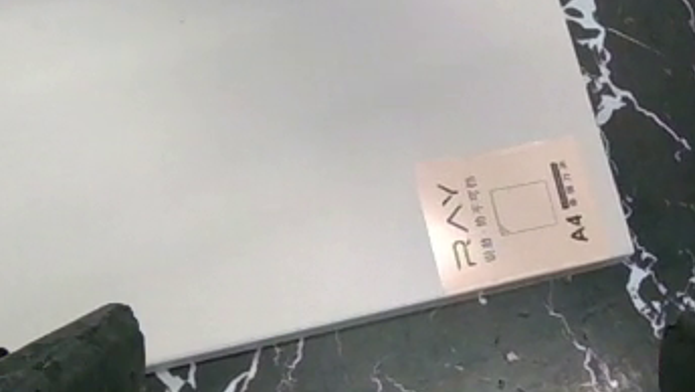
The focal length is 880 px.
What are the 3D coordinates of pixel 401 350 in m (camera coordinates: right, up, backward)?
(0.024, -0.068, -0.381)

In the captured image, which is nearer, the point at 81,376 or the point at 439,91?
the point at 81,376

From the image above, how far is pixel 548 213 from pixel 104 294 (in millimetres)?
192

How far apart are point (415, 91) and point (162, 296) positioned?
0.14 metres

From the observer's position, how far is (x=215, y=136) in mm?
382

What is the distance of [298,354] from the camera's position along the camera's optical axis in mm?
373

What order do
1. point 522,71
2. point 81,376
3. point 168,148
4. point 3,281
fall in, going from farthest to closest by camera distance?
point 522,71
point 168,148
point 3,281
point 81,376

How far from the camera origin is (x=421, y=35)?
0.41 m

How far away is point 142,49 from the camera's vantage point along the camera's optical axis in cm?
38.3

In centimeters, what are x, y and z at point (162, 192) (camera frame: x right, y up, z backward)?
(-7.7, 0.1, -37.4)

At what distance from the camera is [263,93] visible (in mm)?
389

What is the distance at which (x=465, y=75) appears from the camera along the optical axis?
0.41m

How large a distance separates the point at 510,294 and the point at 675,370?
0.857 ft

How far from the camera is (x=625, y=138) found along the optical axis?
42.0cm

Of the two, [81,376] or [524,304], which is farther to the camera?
[524,304]

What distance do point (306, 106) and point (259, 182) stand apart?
0.04 meters

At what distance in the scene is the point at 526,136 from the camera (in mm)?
400

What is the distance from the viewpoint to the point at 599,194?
0.39 m

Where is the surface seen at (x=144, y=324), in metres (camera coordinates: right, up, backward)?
(-0.082, -0.052, -0.361)

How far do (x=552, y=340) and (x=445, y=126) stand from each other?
0.11 m

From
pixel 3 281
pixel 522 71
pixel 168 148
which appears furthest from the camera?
pixel 522 71

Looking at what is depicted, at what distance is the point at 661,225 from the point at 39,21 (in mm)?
296
